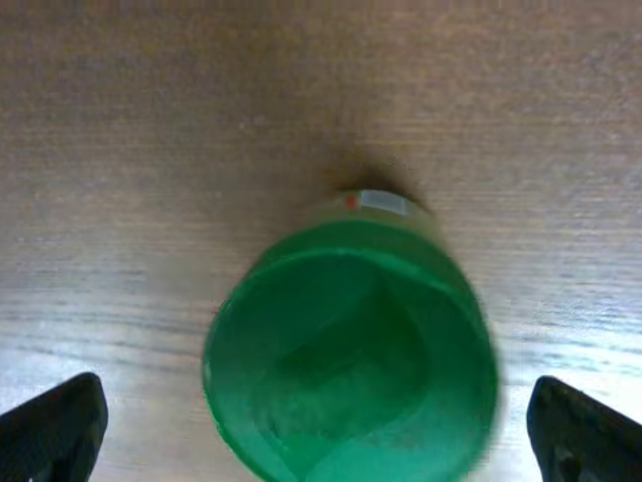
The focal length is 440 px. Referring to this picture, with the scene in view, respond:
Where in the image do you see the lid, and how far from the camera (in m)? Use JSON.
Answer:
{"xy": [345, 354], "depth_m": 0.092}

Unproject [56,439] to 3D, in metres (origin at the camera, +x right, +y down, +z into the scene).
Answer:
(-0.048, 0.036, 0.078)

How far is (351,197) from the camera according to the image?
0.506 ft

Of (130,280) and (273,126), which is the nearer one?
(273,126)

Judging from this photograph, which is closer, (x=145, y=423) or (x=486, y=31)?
(x=486, y=31)

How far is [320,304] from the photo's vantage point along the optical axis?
0.092 metres

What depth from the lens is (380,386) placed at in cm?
9.3

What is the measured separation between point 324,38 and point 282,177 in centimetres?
5.3

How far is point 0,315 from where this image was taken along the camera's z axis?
0.207 m

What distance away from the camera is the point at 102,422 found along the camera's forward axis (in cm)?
9.5

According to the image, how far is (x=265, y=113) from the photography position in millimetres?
165

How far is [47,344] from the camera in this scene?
0.207 metres

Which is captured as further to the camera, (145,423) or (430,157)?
(145,423)

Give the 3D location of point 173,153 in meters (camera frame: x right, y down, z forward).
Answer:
(-0.060, -0.035, 0.174)

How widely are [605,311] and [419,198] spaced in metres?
0.083

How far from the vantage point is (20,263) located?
19.7cm

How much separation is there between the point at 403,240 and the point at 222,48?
109 millimetres

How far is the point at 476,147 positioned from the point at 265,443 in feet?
0.396
